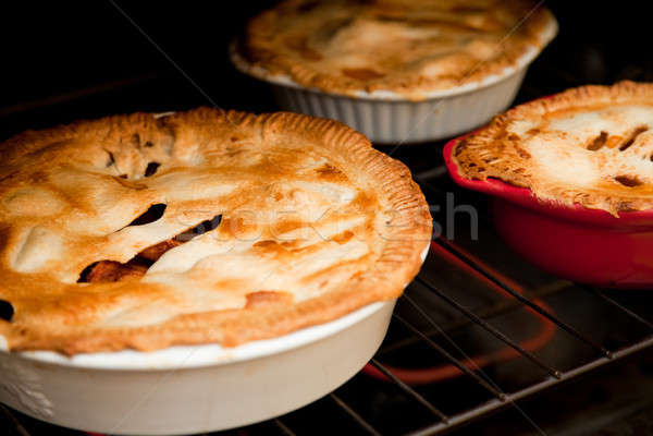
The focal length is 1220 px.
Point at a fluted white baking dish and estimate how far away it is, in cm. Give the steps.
Position in the image: (399, 108)
Opposite edges: (243, 72), (514, 98)
Span in the image = sqrt((514 - 243)^2 + (98 - 72)^2) = 272 px
Real span ≈ 23.5 cm
Distance = focal length * real span / span in the image = 1220 * 23.5 / 272 = 105.4 cm
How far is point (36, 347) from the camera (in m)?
0.77
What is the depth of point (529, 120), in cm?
99.1
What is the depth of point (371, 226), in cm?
87.1
